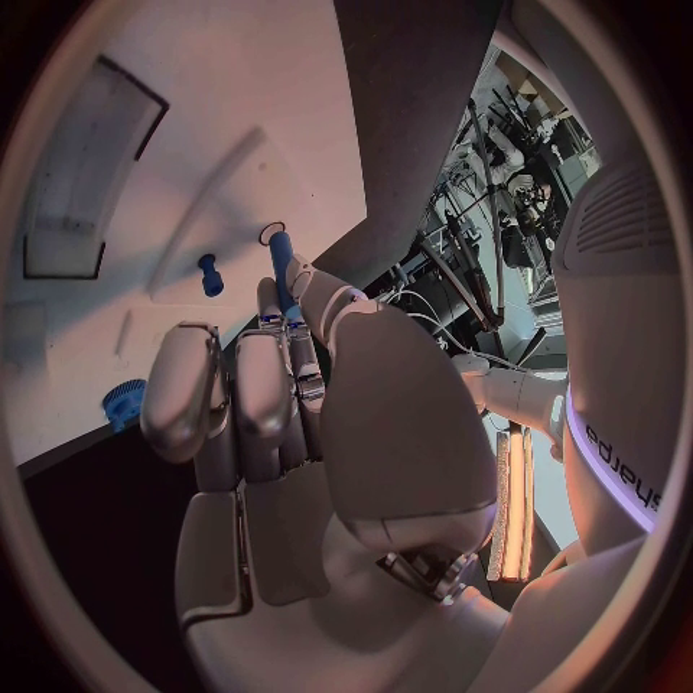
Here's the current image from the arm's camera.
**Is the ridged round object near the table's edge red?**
No, it's blue.

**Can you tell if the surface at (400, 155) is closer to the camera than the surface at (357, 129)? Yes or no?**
No

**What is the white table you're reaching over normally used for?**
It is normally used as a flat surface for placing and working on things.

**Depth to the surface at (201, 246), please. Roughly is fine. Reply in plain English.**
Its depth is about 4 in.

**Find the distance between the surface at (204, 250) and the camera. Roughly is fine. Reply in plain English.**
It's 4 in away.

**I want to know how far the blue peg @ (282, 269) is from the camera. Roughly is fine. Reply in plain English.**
The blue peg @ (282, 269) sits about 5 in away.

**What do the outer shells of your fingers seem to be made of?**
They seem to be made of smooth, hard plastic or coated metal.

